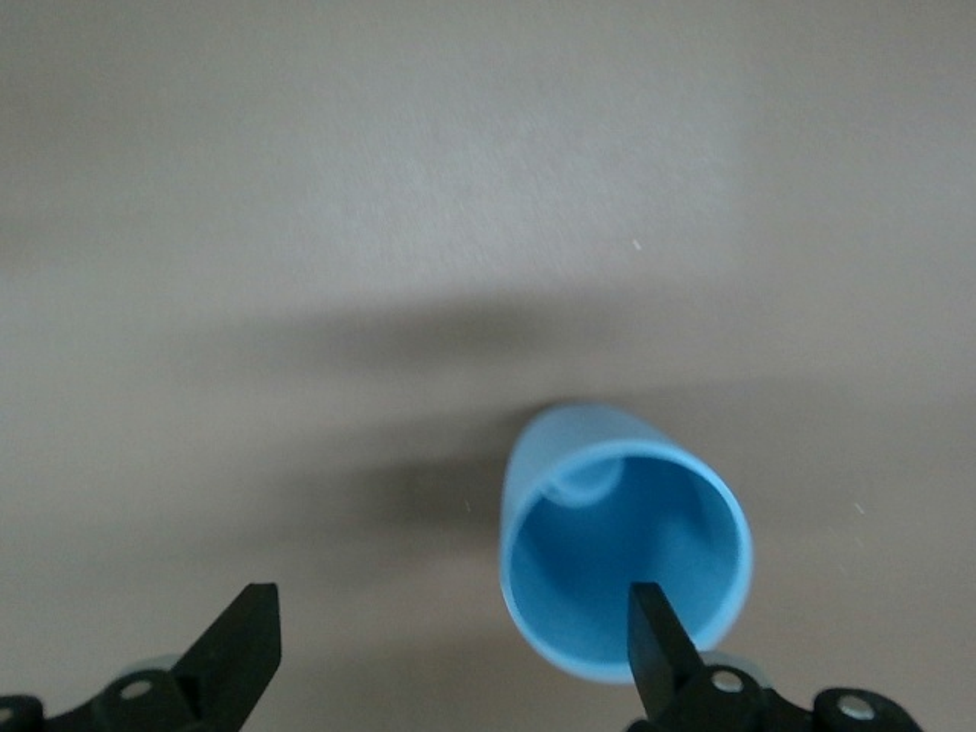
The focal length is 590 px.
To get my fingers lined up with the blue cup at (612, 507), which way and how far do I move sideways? 6.8 centimetres right
